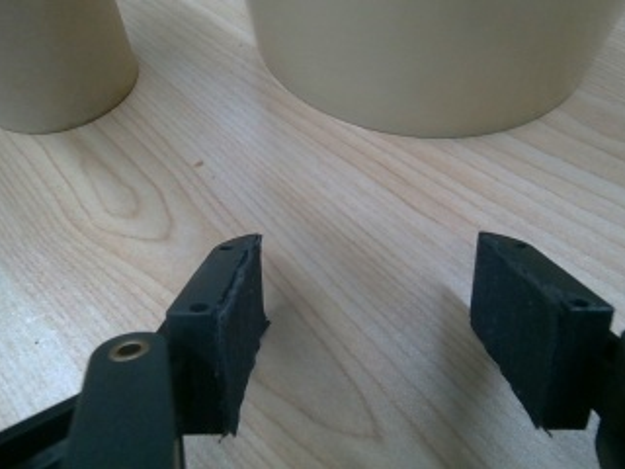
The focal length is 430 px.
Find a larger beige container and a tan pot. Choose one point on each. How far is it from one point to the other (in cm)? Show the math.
Larger beige container: at (415, 67), depth: about 11.9 cm
Tan pot: at (34, 55), depth: about 11.9 cm
Difference across the image: about 10.7 cm
Depth difference = 11.9 - 11.9 = 0.0 cm
Total distance = sqrt(difference across the image^2 + depth difference^2) = sqrt(10.7^2 + 0.0^2) = 10.7 cm
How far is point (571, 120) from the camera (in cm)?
14.4
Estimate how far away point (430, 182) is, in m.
0.130
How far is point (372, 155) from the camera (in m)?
0.136
